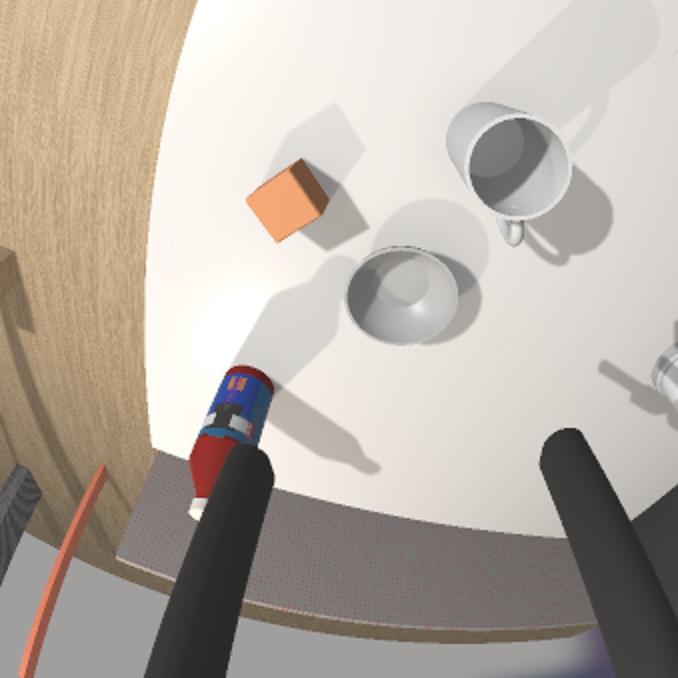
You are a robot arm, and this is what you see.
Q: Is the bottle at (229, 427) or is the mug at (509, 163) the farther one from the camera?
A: bottle
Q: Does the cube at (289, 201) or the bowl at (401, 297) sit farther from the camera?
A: bowl
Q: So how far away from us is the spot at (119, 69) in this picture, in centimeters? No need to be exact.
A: 81
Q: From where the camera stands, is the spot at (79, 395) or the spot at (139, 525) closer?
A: spot at (139, 525)
